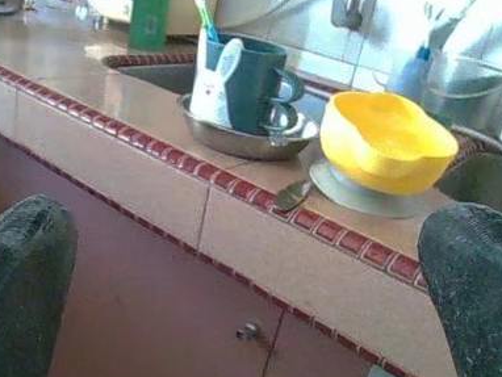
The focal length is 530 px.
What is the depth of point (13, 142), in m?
0.607
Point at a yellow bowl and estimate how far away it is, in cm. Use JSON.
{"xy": [402, 138], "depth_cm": 45.2}
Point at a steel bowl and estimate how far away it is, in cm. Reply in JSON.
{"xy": [280, 147], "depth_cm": 45.7}
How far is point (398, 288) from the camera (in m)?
0.340
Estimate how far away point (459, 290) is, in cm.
8.8
